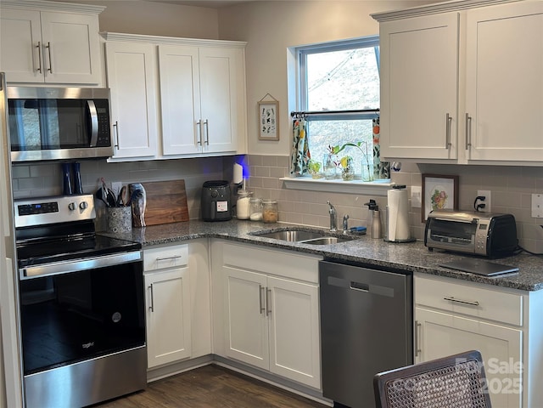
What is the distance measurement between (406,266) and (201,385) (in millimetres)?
1657

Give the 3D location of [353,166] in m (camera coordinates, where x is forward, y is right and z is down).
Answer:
(4.36, 0.51, -0.24)

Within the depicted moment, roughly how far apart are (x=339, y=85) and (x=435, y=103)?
3.66 ft

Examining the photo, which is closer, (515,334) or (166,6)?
(515,334)

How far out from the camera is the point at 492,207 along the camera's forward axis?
3.59 m

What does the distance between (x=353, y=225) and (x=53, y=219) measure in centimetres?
182

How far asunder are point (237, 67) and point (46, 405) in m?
2.53

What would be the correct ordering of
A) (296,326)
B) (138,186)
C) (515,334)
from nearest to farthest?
(515,334)
(296,326)
(138,186)

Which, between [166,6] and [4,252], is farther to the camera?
[166,6]

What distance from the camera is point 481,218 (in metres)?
3.36

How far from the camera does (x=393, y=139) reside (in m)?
3.66

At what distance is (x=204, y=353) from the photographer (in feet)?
14.8

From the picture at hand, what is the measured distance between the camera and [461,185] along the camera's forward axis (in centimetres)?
370

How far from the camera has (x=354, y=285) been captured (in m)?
3.53

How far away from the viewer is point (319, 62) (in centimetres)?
456

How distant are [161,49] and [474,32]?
2.07 meters

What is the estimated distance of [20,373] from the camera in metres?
3.50

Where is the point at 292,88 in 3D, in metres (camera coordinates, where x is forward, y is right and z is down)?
(4.65, 0.14, -0.77)

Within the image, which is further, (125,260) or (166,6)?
(166,6)

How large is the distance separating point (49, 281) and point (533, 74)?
8.55 ft

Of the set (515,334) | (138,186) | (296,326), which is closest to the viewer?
(515,334)

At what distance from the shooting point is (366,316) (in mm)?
3482

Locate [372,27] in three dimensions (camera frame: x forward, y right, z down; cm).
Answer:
(407, 59, -103)
